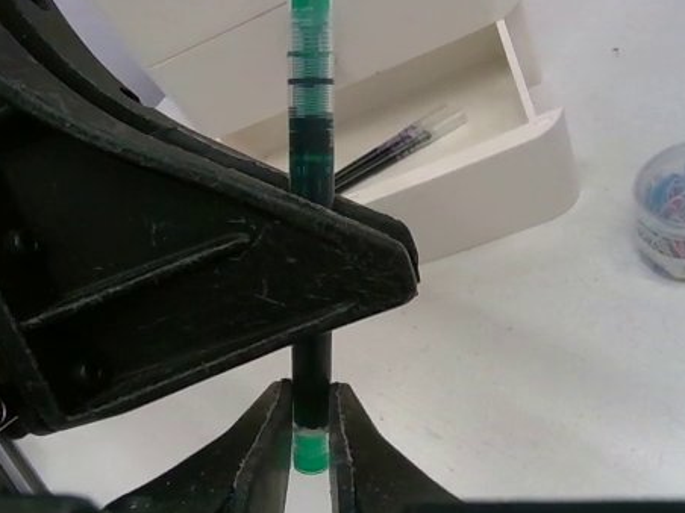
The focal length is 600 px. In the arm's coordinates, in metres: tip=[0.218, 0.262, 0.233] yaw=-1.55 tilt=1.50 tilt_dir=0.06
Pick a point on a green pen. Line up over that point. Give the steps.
Green pen: at (312, 74)
Going straight down, the gripper lands at: (310, 398)
Error right in the image: about 0.030 m
Error up in the image: about 0.041 m
Image right, in the arm's axes = (cos(yaw), sin(yaw)) = (cos(-1.55), sin(-1.55)) = (0.021, -1.000)
Image up, in the arm's axes = (-sin(yaw), cos(yaw)) = (1.000, 0.021)
Move = error right * image right + error up * image up = 0.030 * (0.021, -1.000) + 0.041 * (1.000, 0.021) = (0.042, -0.029) m
New position = tip + move = (0.218, 0.262) + (0.042, -0.029) = (0.260, 0.233) m
Length of the move = sqrt(0.042^2 + (-0.029)^2) = 0.051 m
Lined up to begin with (within 0.02 m)? 0.051 >= 0.02, so no
